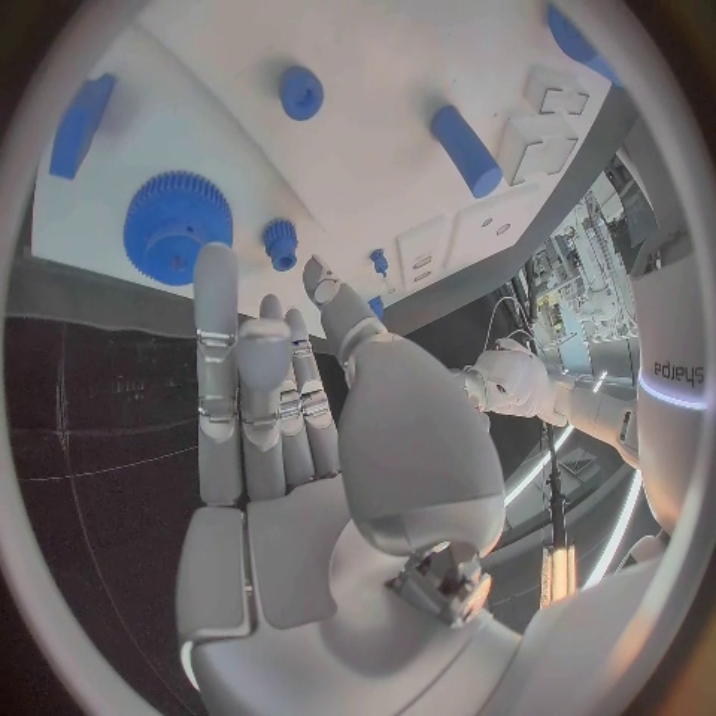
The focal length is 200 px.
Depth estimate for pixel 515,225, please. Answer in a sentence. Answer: It's roughly 0.198 m from the lens.
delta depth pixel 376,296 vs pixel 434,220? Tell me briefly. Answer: Roughly 0.124 m farther from the camera.
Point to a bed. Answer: I can't answer that: there isn't a bed in the photo.
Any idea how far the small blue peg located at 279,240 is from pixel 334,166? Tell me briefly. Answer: About 0.049 m apart.
